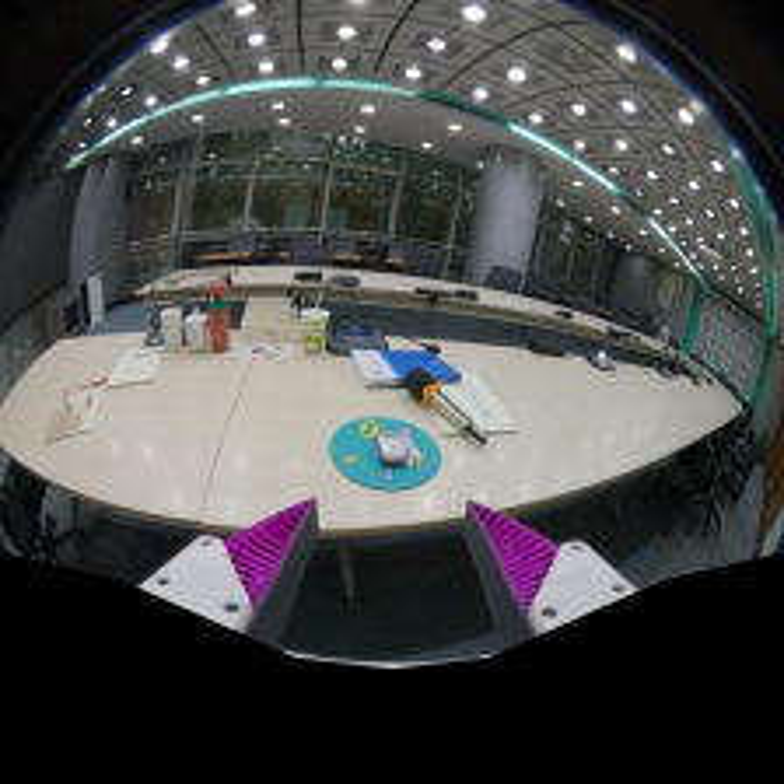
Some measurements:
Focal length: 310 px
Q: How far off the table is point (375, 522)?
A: It's 0 millimetres up.
